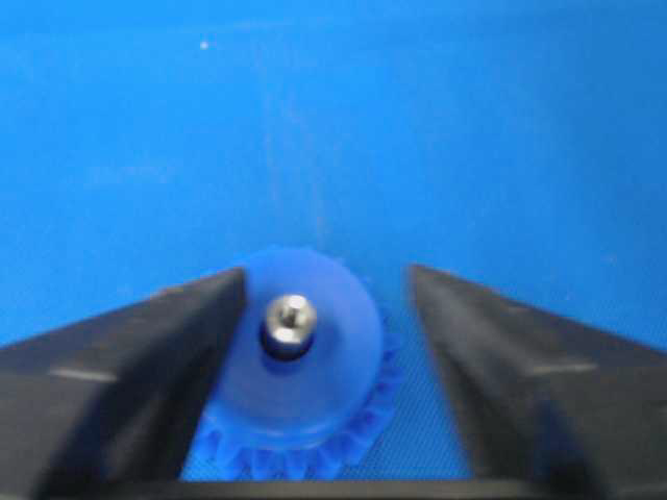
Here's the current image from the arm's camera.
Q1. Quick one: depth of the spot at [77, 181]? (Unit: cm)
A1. About 21.4 centimetres.

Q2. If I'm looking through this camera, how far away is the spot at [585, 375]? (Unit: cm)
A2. The spot at [585, 375] sits about 8.5 centimetres away.

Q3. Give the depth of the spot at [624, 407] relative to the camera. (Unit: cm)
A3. The depth is 7.8 centimetres.

